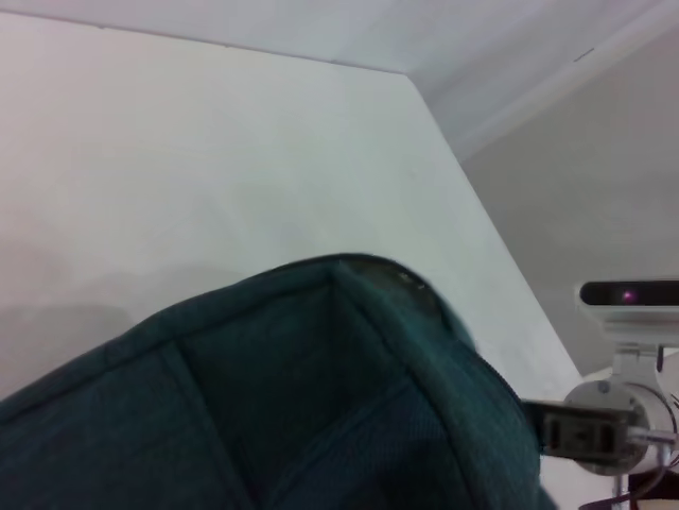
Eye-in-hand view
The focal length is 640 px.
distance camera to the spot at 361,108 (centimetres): 71
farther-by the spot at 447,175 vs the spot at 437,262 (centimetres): 13
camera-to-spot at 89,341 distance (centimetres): 34
